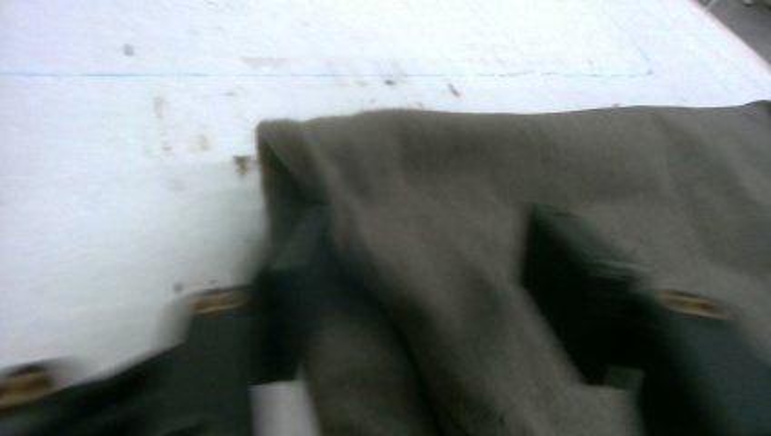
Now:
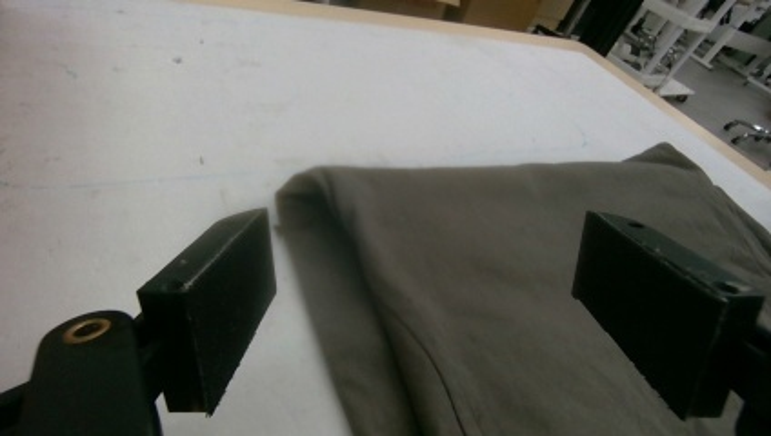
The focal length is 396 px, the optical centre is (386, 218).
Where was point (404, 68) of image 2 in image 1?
out of view
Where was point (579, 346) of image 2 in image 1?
hidden
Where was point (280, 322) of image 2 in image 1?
hidden
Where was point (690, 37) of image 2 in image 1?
out of view
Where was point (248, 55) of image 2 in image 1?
out of view
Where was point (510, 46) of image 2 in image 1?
out of view
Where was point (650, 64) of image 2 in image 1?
out of view
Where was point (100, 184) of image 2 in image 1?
out of view
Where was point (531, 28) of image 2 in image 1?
out of view
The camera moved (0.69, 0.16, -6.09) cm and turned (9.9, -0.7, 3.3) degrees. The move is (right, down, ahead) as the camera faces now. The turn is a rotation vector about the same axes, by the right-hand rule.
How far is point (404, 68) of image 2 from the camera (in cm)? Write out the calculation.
Match in image 1: out of view, so can't triangulate
Depth by eye ~ 34.4 cm
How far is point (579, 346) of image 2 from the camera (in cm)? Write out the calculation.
Match in image 1: hidden, so can't triangulate
Depth by eye ~ 18.1 cm
